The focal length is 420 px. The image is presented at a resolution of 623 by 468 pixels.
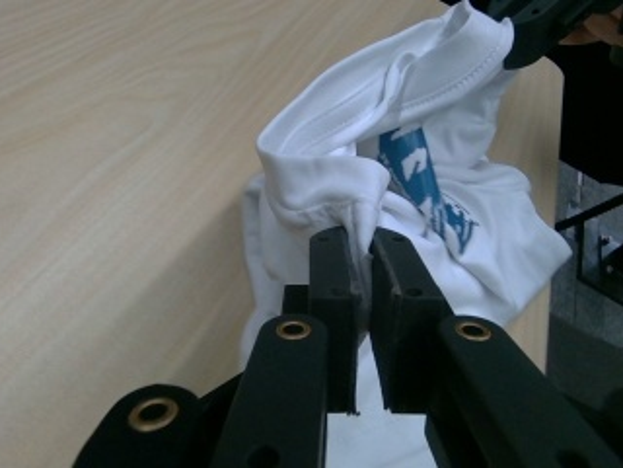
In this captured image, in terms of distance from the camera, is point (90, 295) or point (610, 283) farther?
point (610, 283)

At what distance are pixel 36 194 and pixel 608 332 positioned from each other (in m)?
1.53

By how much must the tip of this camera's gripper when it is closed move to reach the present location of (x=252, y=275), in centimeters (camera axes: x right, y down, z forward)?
(-3.8, 1.1, 7.2)

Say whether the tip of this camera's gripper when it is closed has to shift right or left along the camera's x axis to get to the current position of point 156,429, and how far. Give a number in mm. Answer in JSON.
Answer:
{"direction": "left", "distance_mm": 31}

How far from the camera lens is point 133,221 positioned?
7.29 inches

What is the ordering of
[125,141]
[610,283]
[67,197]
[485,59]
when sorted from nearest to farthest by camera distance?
[485,59]
[67,197]
[125,141]
[610,283]

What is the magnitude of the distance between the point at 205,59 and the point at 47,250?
0.511ft

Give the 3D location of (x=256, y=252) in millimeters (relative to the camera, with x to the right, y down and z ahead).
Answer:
(-24, 8, 188)

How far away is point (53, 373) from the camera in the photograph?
144 millimetres

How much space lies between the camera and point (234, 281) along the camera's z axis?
182mm

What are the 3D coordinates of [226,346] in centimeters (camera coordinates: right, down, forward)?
(-3.3, 4.4, 16.5)

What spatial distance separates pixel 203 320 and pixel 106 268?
45 millimetres

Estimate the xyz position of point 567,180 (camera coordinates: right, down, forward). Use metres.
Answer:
(0.958, -0.201, 1.554)

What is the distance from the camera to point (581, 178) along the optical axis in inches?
62.57

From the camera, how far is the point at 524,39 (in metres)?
0.17

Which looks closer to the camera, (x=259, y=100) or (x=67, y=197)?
(x=67, y=197)

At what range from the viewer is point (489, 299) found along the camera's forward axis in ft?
0.61

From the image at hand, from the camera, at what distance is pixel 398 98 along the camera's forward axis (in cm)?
15.0

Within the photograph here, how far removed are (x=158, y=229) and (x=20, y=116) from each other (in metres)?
0.09

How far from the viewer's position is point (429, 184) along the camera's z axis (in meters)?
0.16

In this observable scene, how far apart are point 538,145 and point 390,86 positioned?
0.739ft

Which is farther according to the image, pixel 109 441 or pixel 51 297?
pixel 51 297

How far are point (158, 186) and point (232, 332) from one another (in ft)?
0.26

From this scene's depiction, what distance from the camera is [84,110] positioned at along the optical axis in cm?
21.4

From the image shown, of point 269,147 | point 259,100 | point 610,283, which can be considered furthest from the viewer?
point 610,283

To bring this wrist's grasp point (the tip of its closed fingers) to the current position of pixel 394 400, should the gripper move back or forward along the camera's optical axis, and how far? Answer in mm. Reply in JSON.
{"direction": "back", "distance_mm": 34}

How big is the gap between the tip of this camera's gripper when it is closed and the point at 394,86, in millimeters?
70
